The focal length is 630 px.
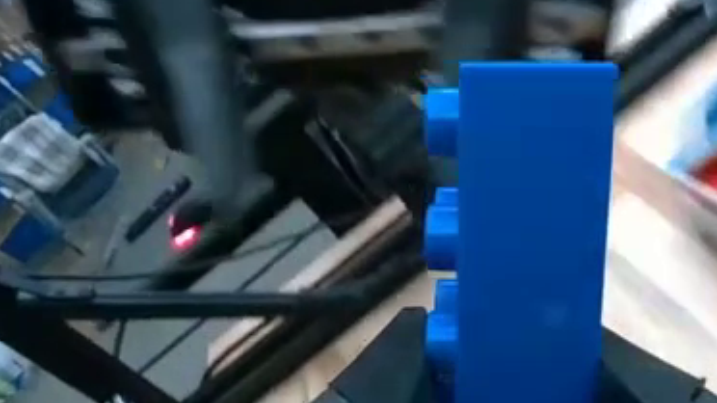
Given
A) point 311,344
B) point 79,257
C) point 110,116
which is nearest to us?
point 110,116

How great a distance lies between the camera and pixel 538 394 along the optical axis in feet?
0.269

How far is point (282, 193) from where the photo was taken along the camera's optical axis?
1.021 metres

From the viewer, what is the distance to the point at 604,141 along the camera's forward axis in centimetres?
7.5

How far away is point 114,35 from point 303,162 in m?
0.786

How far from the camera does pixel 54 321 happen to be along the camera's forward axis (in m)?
0.600

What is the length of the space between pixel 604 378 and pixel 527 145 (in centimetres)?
3.1

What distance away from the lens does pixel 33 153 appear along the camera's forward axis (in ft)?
15.741

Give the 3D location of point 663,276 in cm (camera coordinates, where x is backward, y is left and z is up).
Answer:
(-43.5, -22.5, -5.5)

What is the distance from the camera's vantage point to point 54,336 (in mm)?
605

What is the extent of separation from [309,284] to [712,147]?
50.4 centimetres

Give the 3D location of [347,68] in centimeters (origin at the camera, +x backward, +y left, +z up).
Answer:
(-21.2, 0.3, 4.4)

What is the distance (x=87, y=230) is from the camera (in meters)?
4.795

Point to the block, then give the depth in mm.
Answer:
(529,295), 81 mm

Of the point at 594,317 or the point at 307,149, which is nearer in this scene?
the point at 594,317

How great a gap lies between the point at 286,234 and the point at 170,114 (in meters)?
0.820

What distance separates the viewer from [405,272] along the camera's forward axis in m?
0.655

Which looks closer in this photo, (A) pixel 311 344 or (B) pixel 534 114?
(B) pixel 534 114
